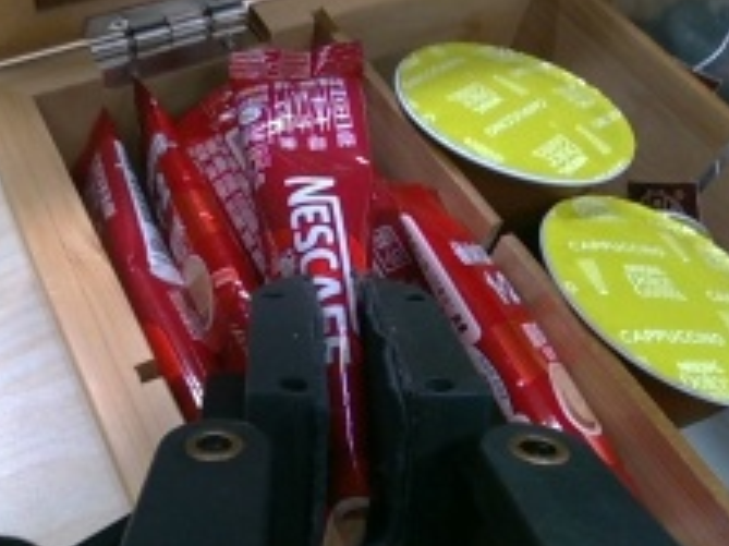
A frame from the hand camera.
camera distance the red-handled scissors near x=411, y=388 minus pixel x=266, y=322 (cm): can't see any red-handled scissors
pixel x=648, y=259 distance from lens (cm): 14.4
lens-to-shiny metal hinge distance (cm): 15.2
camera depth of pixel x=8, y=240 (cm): 20.4
